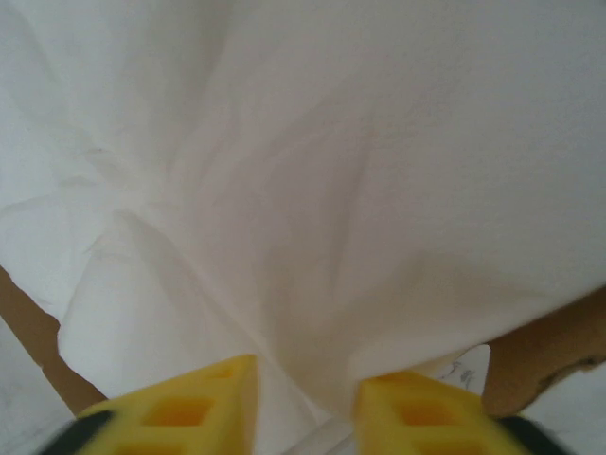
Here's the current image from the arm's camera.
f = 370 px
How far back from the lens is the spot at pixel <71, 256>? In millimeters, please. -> 150
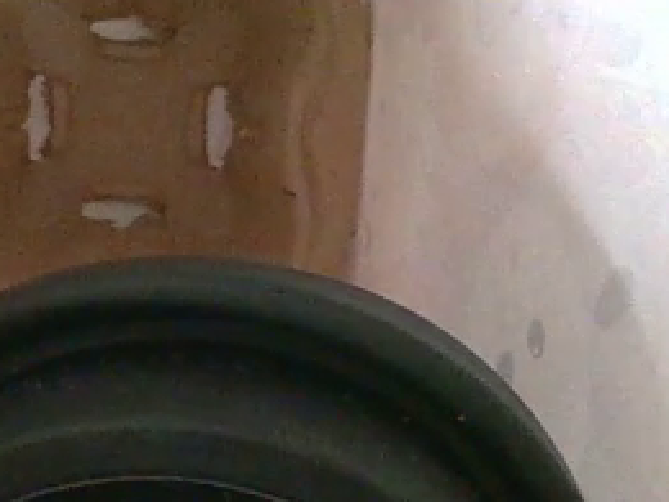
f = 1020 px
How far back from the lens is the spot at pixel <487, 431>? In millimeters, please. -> 94
